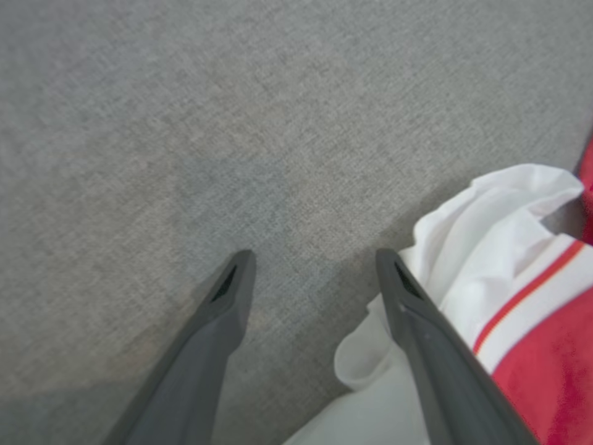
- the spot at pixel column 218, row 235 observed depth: 9.8 centimetres.
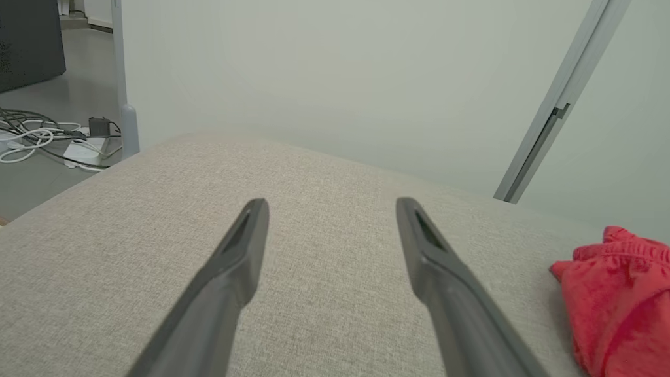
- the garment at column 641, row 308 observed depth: 20.9 centimetres.
